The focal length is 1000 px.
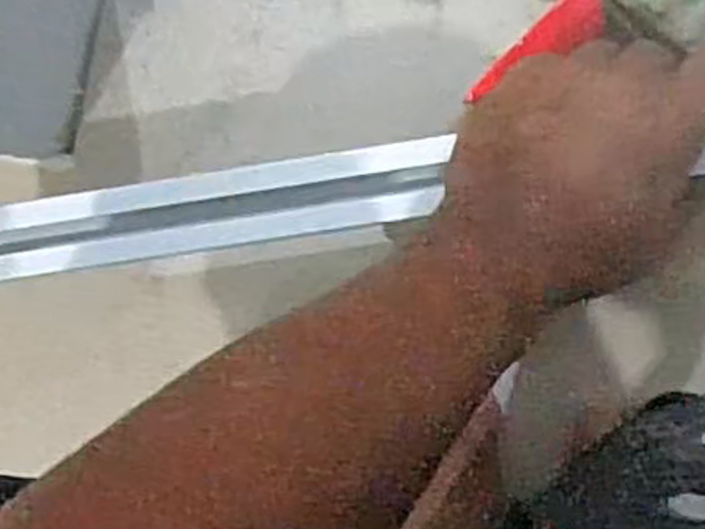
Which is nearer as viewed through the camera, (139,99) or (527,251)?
(527,251)

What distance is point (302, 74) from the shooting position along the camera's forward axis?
587 millimetres

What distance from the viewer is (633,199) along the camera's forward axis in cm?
38.3

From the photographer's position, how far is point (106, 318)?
24.96 inches

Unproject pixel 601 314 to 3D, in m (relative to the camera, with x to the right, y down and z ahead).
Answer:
(0.140, 0.028, 0.554)

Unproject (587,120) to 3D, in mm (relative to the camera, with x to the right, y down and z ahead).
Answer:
(92, -57, 389)

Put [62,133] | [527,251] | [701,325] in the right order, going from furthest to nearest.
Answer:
[62,133] → [701,325] → [527,251]

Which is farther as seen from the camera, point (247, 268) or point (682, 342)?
point (247, 268)

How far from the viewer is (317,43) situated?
0.583 meters

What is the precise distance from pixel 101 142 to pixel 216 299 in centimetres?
11.0

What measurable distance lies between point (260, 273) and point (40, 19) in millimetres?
180

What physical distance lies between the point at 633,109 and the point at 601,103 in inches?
0.50

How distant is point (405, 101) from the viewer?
22.32 inches

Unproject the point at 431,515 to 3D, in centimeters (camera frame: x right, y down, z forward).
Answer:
(2.5, 7.9, 31.4)

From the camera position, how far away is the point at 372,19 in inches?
22.59

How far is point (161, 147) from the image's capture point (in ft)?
1.961

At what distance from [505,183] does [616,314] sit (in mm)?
203

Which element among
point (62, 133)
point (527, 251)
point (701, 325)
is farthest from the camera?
point (62, 133)

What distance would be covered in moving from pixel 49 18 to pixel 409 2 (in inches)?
7.75

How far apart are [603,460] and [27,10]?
43.6 cm

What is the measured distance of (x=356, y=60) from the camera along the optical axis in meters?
0.577

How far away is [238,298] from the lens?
606 millimetres

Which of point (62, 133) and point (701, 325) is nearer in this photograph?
point (701, 325)
